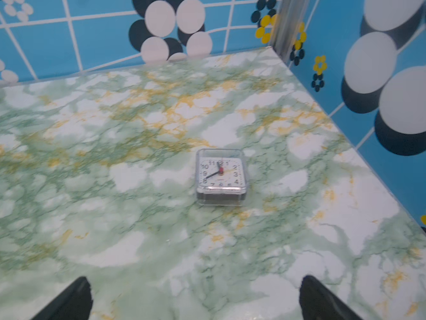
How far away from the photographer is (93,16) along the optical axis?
0.349 m

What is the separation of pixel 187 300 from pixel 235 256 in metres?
0.060

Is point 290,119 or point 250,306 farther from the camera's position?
point 290,119

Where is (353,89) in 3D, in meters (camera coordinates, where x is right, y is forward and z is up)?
(0.226, 0.381, 0.107)

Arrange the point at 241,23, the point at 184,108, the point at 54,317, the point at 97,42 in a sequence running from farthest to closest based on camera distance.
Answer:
the point at 241,23, the point at 97,42, the point at 184,108, the point at 54,317

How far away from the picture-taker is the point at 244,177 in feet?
0.795

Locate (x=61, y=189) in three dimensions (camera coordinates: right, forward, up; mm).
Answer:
(-181, 238, -33)

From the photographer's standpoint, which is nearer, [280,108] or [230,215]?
[230,215]

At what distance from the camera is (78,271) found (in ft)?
0.632

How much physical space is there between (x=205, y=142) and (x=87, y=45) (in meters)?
0.287

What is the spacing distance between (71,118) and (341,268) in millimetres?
380

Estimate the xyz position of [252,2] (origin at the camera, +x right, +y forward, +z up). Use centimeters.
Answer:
(7.2, 43.1, 28.2)

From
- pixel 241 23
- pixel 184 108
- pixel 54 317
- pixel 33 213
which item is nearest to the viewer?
pixel 54 317

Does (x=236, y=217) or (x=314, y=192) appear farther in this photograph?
(x=314, y=192)

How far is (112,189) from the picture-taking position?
245 mm

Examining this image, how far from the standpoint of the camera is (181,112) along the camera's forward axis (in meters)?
0.331

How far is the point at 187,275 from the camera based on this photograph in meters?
0.204

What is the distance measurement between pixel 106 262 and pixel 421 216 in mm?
394

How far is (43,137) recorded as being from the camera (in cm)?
27.9

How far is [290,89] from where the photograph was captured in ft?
1.265

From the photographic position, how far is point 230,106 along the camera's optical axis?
349mm

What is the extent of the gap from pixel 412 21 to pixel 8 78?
62.2cm

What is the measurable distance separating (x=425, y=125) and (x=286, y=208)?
0.206 metres
